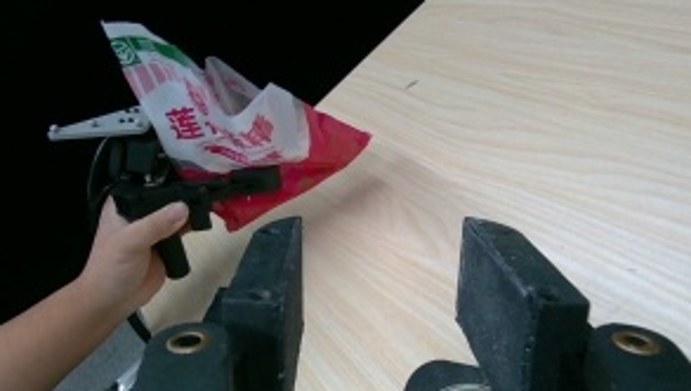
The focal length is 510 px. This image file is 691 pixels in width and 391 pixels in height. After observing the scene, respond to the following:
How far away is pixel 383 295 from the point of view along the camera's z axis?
397 mm

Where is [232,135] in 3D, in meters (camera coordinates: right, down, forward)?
(-0.086, -0.045, 0.391)

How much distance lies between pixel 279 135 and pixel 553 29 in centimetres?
29.0

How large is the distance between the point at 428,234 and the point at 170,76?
0.750ft

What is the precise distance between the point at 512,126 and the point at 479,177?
58 millimetres

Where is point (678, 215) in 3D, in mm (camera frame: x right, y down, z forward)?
(208, 13, 322)

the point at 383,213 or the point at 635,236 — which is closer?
the point at 635,236

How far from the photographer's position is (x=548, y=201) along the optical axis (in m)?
0.377

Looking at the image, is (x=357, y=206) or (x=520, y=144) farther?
(x=357, y=206)

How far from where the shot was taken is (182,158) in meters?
0.408

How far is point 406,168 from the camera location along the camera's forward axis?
476 mm

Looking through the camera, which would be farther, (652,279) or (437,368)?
(652,279)

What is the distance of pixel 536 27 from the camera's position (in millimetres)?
516

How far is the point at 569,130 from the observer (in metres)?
0.410

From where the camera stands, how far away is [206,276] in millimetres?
525

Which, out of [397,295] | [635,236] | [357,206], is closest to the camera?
[635,236]

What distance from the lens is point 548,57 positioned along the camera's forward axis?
18.82 inches

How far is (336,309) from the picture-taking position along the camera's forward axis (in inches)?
16.23

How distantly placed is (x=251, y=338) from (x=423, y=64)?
0.535 m

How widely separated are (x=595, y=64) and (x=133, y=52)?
0.368m

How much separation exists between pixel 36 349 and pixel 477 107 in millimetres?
436

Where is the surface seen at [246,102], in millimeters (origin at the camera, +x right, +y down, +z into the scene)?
(-76, -70, 393)

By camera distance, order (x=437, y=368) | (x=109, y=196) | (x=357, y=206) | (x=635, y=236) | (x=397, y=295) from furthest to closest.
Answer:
(x=357, y=206), (x=109, y=196), (x=397, y=295), (x=635, y=236), (x=437, y=368)
